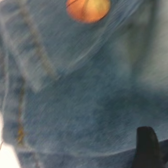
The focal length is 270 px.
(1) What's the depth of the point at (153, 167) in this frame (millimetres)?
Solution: 90
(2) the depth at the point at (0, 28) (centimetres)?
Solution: 19.7
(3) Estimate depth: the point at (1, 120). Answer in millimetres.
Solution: 193
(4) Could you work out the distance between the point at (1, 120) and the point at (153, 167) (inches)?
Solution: 5.1
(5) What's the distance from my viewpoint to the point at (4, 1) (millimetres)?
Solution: 199
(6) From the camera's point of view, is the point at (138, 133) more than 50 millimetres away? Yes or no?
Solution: Yes.
